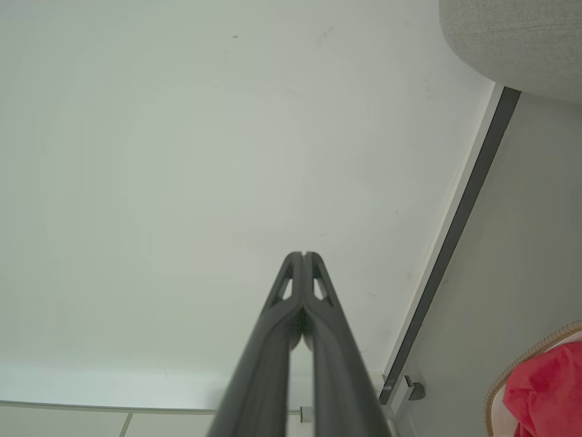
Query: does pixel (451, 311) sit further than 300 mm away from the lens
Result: yes
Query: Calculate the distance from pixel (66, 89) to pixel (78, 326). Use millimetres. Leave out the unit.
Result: 658
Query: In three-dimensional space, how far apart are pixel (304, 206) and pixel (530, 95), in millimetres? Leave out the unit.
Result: 522
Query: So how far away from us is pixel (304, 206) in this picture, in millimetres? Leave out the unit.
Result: 723
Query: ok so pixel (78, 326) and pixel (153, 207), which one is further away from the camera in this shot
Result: pixel (78, 326)
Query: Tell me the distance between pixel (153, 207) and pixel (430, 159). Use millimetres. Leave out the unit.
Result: 648
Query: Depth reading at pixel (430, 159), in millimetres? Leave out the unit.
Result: 673
